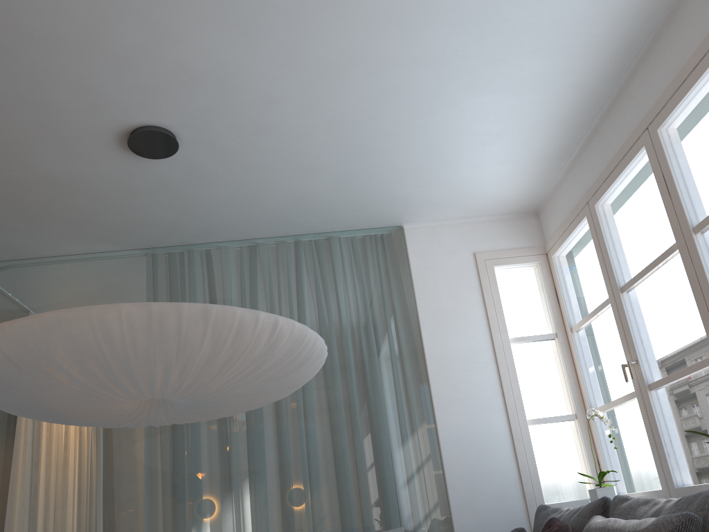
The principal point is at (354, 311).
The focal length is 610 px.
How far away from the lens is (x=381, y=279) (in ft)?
13.3

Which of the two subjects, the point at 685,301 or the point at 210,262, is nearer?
the point at 210,262

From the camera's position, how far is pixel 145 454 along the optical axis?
11.8ft

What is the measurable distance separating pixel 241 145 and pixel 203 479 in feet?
6.24

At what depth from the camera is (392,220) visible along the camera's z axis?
4.11 m

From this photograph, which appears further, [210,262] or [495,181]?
[210,262]

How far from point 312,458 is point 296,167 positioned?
1.69 meters

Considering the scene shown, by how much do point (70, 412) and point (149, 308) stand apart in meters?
0.76

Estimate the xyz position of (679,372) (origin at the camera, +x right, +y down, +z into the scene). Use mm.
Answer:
(1501, 278, 2827)

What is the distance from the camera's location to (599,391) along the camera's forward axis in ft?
115

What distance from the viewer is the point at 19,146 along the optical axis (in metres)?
2.93

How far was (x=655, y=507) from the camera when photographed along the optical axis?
2076 mm

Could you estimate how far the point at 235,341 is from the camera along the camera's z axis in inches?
83.2

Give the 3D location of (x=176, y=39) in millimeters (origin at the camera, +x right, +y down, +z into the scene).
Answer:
(-705, -1080, 2431)

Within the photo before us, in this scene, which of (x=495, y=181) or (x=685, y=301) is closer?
(x=495, y=181)

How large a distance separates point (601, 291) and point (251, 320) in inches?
1093

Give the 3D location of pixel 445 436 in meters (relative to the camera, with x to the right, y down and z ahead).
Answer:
(0.55, 0.76, 3.72)

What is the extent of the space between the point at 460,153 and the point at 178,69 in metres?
1.60

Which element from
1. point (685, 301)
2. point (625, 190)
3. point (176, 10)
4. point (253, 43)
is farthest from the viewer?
point (625, 190)

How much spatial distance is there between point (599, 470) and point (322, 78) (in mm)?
2750

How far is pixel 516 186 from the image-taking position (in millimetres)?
3883

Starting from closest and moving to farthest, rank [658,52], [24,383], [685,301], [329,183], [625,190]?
[24,383] → [658,52] → [329,183] → [685,301] → [625,190]

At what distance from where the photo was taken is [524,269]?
1603 inches
